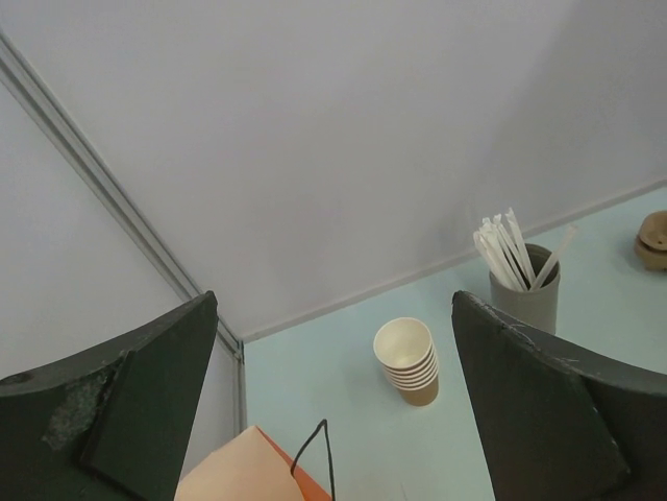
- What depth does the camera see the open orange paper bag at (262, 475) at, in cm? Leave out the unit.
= 47.9
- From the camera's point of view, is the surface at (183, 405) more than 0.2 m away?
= no
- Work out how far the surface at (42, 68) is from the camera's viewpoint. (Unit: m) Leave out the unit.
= 0.548
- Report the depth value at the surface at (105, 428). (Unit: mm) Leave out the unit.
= 79
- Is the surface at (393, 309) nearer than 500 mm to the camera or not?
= no
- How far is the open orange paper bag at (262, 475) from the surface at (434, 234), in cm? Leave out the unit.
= 57.2
